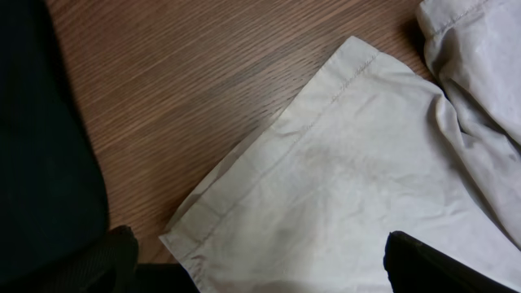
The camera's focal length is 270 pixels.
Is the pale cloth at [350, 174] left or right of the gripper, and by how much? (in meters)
Right 0.082 m

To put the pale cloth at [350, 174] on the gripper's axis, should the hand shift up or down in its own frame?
Down

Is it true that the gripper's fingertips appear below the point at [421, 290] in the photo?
No

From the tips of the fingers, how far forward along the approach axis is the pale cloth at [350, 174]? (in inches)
5.3 in

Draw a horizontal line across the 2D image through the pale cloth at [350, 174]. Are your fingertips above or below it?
Below

